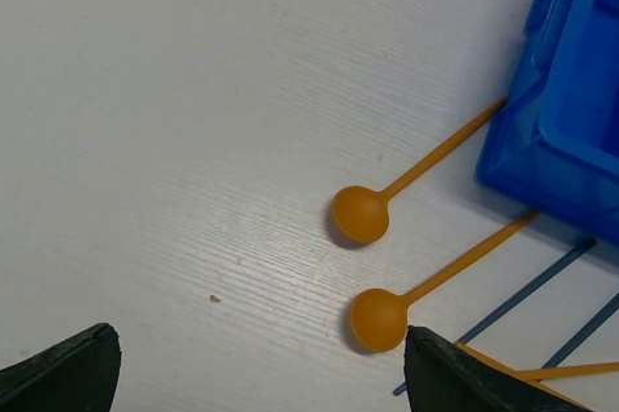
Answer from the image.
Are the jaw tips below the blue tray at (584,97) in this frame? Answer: Yep
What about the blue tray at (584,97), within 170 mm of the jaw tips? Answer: Nope
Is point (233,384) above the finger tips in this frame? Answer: Nope
